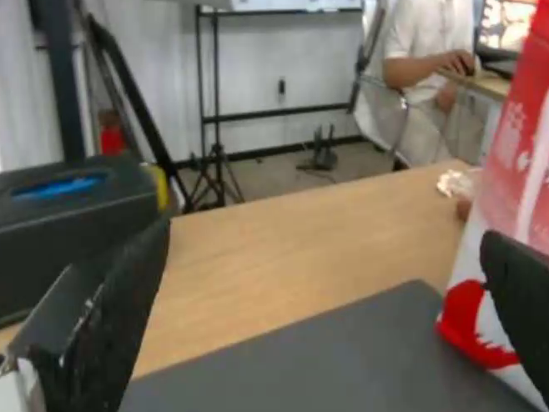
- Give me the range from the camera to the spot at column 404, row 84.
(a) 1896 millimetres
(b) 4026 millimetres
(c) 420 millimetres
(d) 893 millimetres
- a
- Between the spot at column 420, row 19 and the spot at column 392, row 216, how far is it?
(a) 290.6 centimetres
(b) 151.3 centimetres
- b
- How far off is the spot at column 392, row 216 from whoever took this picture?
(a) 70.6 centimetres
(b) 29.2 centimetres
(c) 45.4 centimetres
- a
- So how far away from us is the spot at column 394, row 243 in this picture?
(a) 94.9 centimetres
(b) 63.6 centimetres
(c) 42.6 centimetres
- b
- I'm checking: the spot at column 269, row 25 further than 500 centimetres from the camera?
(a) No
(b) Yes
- a
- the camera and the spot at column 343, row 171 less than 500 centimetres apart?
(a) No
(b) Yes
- b
